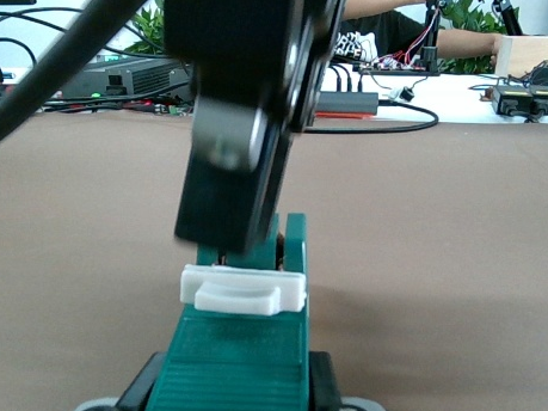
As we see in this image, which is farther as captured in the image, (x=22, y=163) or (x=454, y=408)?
(x=22, y=163)

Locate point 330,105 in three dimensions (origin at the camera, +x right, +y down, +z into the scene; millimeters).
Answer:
(77, -137, 642)

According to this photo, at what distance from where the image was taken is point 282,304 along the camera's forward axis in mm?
148

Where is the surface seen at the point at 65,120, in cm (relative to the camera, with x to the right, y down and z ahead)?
(-27.3, -11.1, 60.9)

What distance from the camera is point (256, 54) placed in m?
0.10

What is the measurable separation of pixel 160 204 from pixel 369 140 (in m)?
0.27

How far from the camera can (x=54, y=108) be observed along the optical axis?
655mm

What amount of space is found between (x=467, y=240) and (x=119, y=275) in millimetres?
204

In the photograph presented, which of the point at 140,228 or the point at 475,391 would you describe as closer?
the point at 475,391

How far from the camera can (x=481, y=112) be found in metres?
0.71

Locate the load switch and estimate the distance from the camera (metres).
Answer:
[238,368], 0.132 metres

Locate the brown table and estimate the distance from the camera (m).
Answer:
(512, 289), 0.228 m

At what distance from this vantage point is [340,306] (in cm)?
21.6

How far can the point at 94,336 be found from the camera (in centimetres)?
19.5

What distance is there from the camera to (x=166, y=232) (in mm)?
293

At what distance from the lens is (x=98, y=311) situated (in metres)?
0.21

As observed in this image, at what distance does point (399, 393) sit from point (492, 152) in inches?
14.60

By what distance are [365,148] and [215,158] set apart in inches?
14.97

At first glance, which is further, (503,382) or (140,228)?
(140,228)
